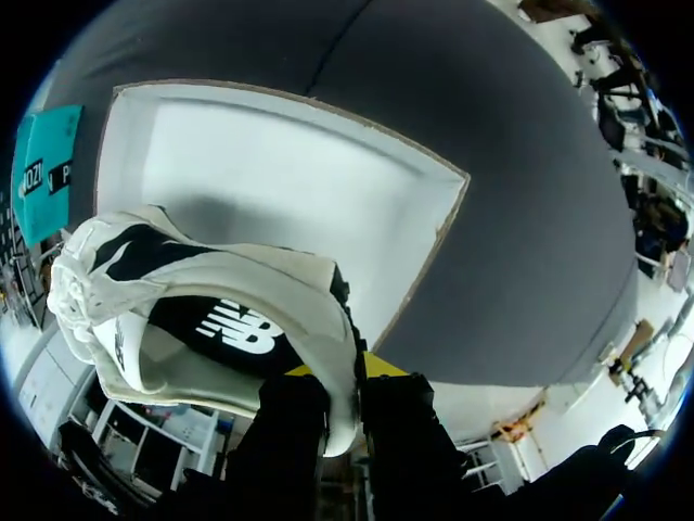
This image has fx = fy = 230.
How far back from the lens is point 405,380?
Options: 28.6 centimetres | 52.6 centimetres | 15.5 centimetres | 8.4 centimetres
8.4 centimetres
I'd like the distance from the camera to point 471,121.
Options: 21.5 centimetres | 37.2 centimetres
21.5 centimetres
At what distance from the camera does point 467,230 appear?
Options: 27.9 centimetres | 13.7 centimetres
27.9 centimetres
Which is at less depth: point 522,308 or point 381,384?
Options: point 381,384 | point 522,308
point 381,384
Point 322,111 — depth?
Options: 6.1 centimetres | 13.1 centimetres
13.1 centimetres
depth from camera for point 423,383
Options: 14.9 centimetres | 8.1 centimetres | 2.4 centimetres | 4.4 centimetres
8.1 centimetres
